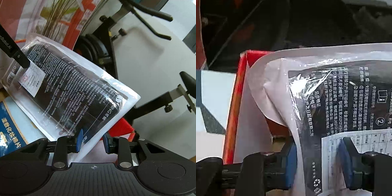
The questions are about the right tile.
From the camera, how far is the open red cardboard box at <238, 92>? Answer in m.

roughly 0.150 m

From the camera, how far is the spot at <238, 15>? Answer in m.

roughly 0.687 m

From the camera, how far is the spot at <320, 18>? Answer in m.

roughly 0.707 m

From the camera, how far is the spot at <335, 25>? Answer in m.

roughly 0.705 m

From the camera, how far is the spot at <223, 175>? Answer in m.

roughly 0.090 m

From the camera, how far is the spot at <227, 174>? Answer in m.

roughly 0.091 m

